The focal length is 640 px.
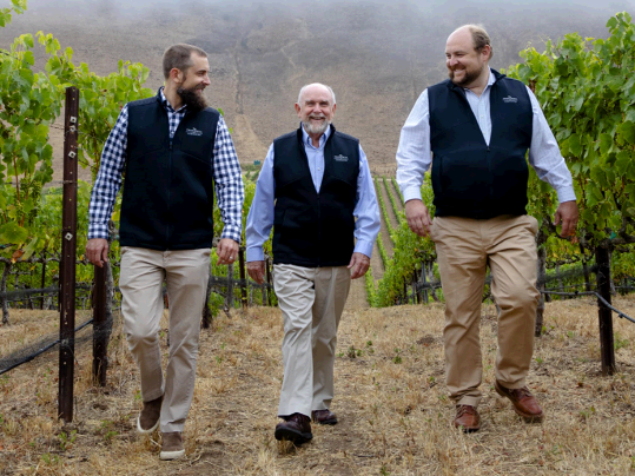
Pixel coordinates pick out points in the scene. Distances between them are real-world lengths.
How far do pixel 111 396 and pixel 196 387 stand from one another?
681mm

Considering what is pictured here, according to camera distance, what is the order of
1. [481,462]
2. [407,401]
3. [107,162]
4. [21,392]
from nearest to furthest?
[481,462]
[107,162]
[407,401]
[21,392]

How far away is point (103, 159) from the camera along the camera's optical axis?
384cm

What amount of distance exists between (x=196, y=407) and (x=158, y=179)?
194 cm

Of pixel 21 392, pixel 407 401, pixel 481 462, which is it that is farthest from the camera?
pixel 21 392

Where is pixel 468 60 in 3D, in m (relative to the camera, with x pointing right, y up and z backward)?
(0.92, 1.09, -3.93)

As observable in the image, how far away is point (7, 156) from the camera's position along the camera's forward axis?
5.15 m

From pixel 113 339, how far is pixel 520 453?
5270mm

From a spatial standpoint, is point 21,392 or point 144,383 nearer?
point 144,383

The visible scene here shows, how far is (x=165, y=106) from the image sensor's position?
152 inches

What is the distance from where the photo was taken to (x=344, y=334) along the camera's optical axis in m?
10.9

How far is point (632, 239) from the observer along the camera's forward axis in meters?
5.30

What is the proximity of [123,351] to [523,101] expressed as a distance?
4623 mm

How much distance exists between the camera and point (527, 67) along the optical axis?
712 cm

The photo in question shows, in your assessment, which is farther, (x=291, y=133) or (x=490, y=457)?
(x=291, y=133)

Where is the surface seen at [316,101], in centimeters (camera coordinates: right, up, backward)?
(-1, 89, -422)

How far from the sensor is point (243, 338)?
8884mm

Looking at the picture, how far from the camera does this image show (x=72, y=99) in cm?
462

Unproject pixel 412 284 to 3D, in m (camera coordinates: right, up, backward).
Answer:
(3.82, -1.86, -25.70)

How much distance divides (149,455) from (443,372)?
3.12m

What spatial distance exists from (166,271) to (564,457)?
2366 millimetres

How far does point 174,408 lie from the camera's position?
12.1ft

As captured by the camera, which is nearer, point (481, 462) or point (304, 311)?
point (481, 462)
